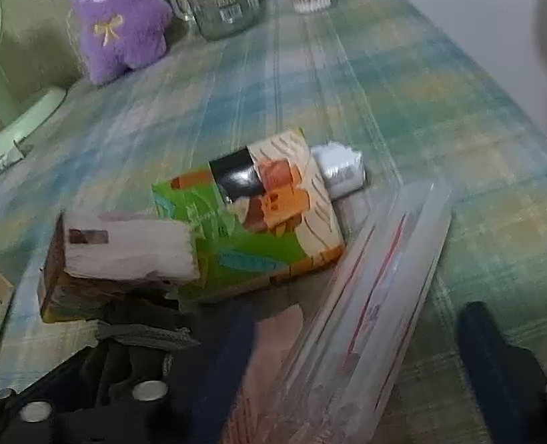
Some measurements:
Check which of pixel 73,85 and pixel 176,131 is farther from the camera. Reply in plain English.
Out of pixel 73,85 and pixel 176,131, the one further from the camera is pixel 73,85.
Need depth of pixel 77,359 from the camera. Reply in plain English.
In camera coordinates, pixel 77,359 has a depth of 14.2 cm.
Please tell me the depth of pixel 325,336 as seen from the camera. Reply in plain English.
Pixel 325,336 appears at a camera distance of 14.6 cm.
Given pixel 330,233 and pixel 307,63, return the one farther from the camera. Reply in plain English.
Of pixel 330,233 and pixel 307,63, the one farther from the camera is pixel 307,63.
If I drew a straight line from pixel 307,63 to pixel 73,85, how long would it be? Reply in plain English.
The Euclidean distance from pixel 307,63 to pixel 73,85 measures 46.5 cm.
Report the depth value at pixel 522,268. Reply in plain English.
Pixel 522,268 is at a depth of 13.6 cm.
